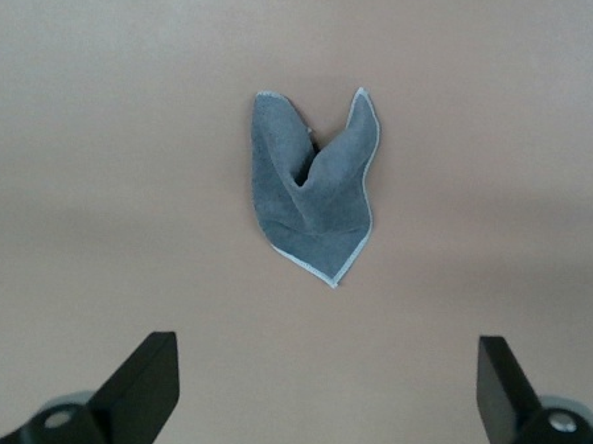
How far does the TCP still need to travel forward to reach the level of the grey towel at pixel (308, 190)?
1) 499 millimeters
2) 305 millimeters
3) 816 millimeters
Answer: 2
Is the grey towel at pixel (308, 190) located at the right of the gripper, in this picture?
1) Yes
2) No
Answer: 2
